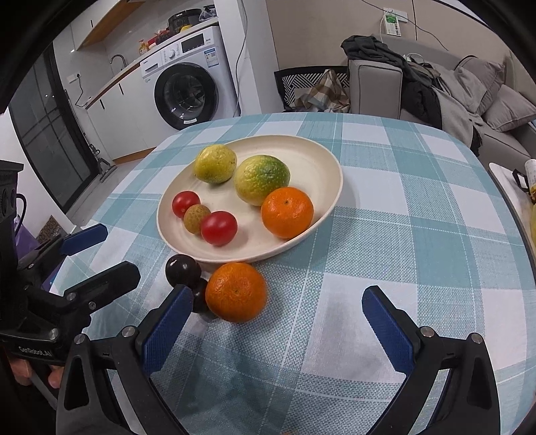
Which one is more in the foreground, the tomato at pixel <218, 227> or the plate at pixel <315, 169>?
The nearer one is the tomato.

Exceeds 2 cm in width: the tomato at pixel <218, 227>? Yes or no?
yes

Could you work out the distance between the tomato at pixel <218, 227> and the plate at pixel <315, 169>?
Just about 12.6 cm.

